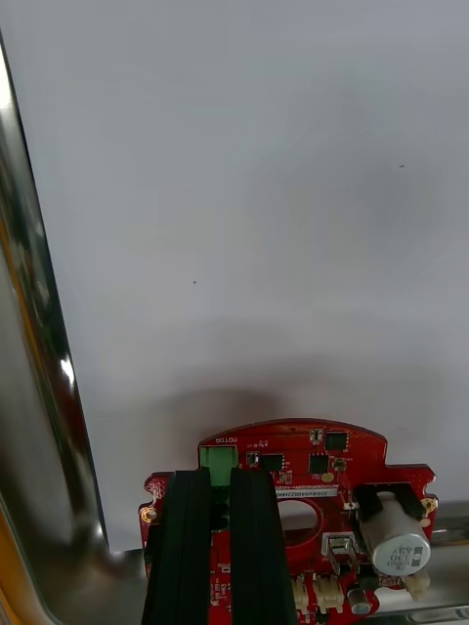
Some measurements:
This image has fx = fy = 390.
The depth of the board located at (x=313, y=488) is 12 centimetres.
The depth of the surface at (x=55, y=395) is 12 centimetres.
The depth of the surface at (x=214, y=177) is 10 centimetres.
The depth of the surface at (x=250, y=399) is 13 centimetres.
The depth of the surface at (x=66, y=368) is 12 centimetres.
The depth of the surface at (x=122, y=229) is 10 centimetres.
